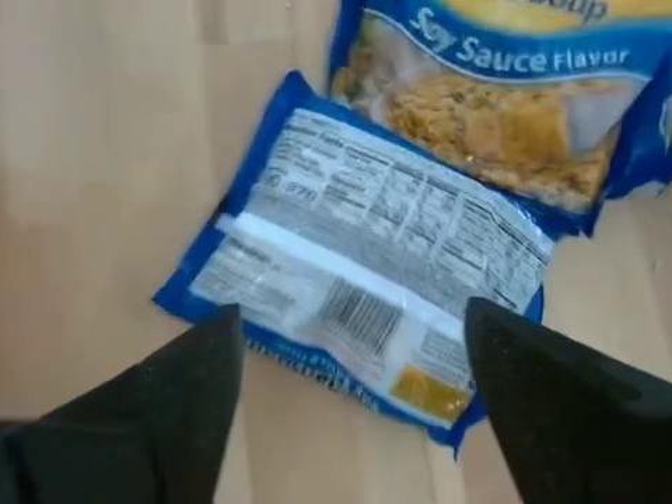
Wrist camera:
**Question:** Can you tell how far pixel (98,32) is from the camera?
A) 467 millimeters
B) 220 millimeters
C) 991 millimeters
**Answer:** B

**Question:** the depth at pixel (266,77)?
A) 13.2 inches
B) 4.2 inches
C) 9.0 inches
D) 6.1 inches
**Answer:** C

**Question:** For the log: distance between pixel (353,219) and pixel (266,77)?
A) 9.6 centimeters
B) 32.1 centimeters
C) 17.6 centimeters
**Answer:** A

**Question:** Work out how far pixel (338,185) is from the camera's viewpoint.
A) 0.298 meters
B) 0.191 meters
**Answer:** B

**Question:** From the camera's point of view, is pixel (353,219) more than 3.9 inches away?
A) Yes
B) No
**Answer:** A

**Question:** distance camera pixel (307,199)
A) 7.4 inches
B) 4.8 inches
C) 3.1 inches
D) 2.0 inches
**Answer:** A

